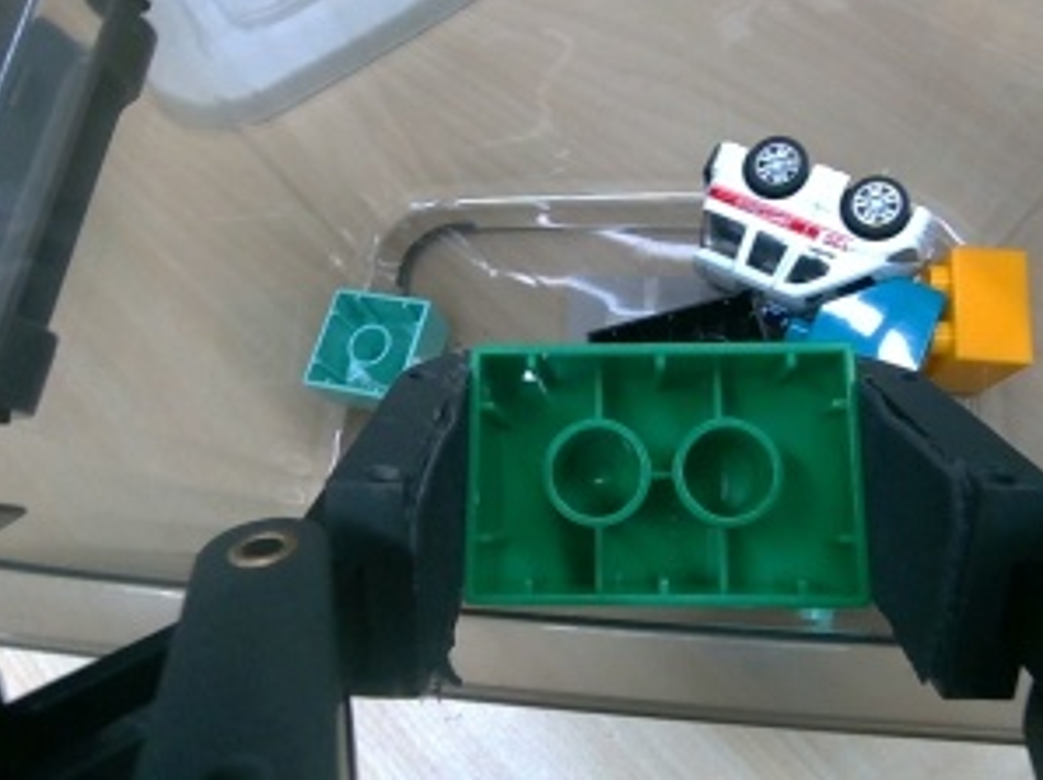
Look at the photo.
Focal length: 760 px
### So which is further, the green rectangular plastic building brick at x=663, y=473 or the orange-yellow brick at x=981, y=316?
orange-yellow brick

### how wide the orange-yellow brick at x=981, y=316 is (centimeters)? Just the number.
2.1

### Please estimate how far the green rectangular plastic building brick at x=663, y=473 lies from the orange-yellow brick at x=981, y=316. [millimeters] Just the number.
142

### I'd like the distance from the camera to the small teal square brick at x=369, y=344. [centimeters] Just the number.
22.8

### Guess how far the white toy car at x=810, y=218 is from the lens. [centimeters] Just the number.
20.1

